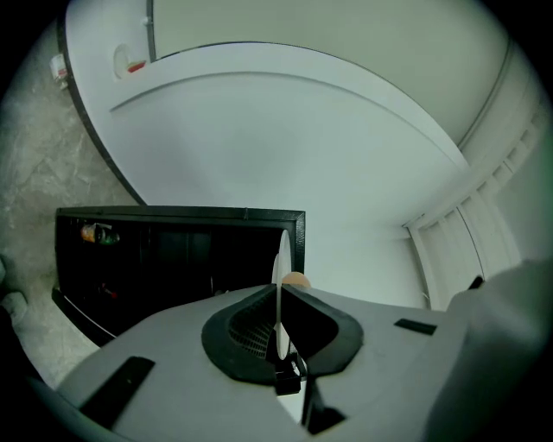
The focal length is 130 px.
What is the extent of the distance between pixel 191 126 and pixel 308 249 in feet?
3.50

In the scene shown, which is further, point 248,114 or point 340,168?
point 340,168

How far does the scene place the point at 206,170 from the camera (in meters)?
0.56

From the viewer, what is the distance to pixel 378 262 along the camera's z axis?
1.06 metres

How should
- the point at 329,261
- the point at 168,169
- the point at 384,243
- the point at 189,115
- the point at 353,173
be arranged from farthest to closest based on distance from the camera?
the point at 384,243, the point at 329,261, the point at 353,173, the point at 168,169, the point at 189,115

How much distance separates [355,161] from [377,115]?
0.798 feet

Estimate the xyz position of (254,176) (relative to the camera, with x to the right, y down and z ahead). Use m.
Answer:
(-0.119, -0.220, 0.629)

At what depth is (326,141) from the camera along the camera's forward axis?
49.3 cm

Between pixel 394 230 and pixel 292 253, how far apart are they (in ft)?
5.73

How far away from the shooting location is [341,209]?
3.012ft

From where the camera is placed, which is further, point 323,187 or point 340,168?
point 323,187

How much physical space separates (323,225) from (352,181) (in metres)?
0.50

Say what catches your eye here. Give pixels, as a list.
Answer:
- plate (278, 294)

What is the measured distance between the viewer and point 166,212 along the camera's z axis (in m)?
0.20

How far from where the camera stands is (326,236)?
1.12m

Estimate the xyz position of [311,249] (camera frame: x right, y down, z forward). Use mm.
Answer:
(276, 246, 1046)

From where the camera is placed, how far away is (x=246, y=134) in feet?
1.49

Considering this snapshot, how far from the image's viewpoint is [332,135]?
0.47m
